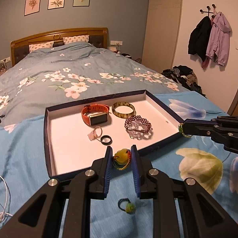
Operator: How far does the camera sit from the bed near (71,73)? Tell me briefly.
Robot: Approximately 30.0 inches.
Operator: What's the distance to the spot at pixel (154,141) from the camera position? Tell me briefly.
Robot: 10.0 inches, roughly.
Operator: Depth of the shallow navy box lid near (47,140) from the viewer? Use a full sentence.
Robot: The camera is 7.8 inches from the shallow navy box lid near (47,140).
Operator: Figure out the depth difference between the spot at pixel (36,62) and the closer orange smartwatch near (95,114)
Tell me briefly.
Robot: The spot at pixel (36,62) sits 31.7 inches further back.
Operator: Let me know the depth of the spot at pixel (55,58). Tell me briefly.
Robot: I'd estimate 43.4 inches.
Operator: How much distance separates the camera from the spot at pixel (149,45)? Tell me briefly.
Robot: Looks like 84.9 inches.
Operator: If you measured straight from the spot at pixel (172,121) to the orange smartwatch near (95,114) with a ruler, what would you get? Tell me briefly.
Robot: Approximately 7.7 inches.
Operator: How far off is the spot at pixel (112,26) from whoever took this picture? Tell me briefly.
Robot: That's 72.4 inches.
